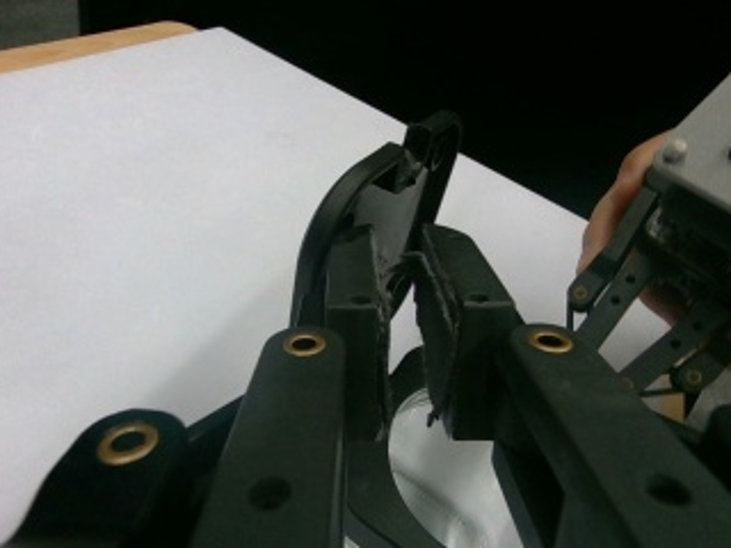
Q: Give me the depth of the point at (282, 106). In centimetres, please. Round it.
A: The camera is 45cm from the point at (282, 106).
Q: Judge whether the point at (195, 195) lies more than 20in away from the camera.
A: No.
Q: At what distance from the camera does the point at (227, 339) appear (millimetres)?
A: The point at (227, 339) sits about 252mm away.
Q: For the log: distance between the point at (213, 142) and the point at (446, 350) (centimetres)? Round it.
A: 33cm
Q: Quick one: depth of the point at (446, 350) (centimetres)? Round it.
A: I'd estimate 9cm.
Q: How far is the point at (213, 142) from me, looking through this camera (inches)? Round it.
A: 15in from the camera.
